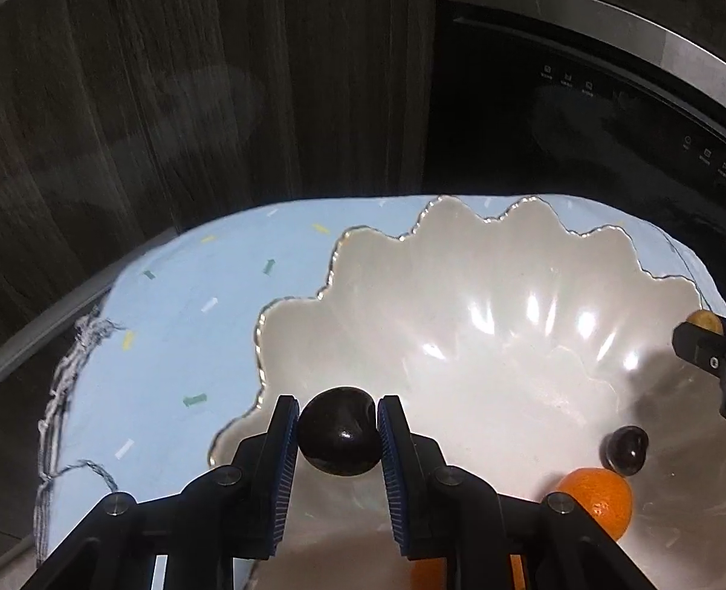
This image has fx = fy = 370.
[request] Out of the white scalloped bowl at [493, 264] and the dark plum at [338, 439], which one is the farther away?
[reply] white scalloped bowl
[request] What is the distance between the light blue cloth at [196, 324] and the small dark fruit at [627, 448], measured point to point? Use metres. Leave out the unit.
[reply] 0.273
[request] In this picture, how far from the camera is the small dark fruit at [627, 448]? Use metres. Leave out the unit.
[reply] 0.147
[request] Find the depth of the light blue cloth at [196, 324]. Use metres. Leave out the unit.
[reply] 0.229
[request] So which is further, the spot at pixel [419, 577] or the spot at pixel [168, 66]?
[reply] spot at pixel [168, 66]
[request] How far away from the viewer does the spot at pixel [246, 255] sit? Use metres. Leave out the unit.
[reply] 0.276
